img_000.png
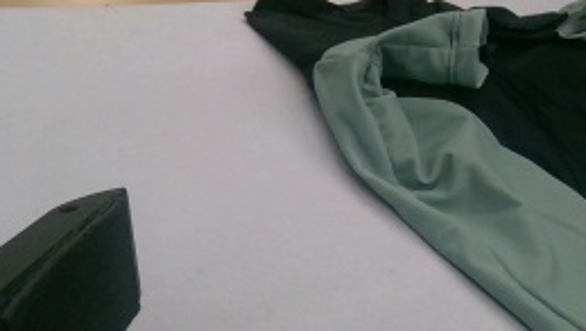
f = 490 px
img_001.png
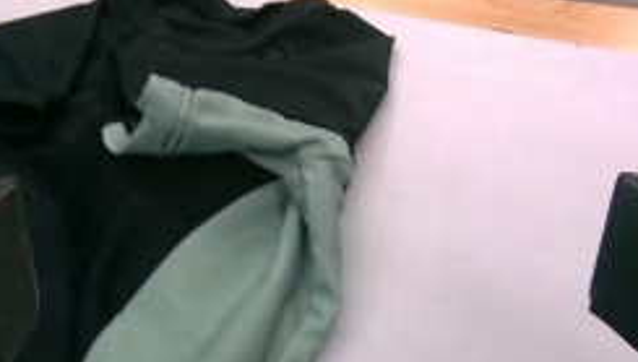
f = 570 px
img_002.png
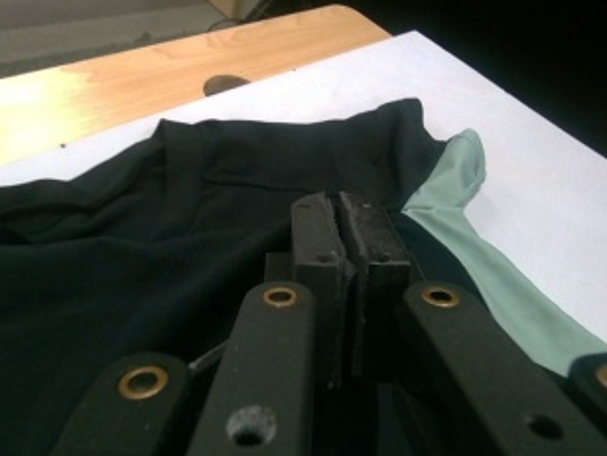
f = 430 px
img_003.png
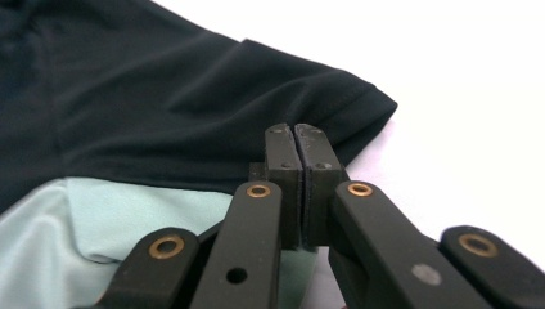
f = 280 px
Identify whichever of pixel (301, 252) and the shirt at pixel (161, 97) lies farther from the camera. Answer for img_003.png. shirt at pixel (161, 97)
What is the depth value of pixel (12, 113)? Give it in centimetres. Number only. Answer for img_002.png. 28.1
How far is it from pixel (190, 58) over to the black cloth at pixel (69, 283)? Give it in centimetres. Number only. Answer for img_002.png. 25.7
